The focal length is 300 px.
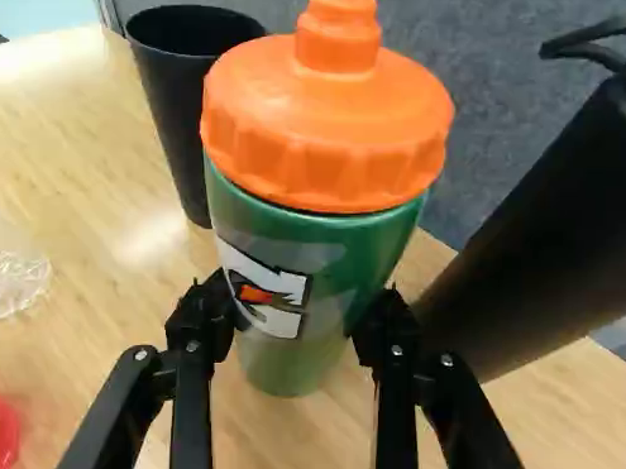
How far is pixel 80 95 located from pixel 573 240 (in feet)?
1.789

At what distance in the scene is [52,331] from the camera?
0.217 metres

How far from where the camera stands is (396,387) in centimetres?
11.5

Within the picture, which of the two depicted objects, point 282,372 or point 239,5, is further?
point 239,5

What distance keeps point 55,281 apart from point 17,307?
0.106 ft

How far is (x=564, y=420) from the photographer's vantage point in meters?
0.243

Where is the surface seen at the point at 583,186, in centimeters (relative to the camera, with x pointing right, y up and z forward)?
(9.8, 1.8, 11.5)

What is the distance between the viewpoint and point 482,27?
227 millimetres

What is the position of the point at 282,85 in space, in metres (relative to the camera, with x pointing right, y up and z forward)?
(-0.007, 0.032, 0.064)

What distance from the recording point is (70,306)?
0.754 feet

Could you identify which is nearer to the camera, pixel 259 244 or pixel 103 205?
pixel 259 244

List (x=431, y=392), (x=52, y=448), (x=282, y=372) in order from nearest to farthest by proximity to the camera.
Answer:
(x=431, y=392) → (x=282, y=372) → (x=52, y=448)

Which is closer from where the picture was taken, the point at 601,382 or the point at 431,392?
the point at 431,392

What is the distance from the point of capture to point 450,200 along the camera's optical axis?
0.326 meters

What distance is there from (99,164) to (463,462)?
1.294 ft

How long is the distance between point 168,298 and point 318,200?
22.8cm

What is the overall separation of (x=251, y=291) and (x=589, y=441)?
295 mm

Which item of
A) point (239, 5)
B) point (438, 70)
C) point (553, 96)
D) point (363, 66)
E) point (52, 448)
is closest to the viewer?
point (363, 66)

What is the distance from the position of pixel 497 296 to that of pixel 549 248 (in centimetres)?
3.9

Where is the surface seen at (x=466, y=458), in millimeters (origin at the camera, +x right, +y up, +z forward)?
(48, -71, 101)

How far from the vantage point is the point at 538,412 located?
0.798ft

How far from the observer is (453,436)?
11.2 centimetres

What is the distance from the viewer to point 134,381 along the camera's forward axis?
10.8 cm
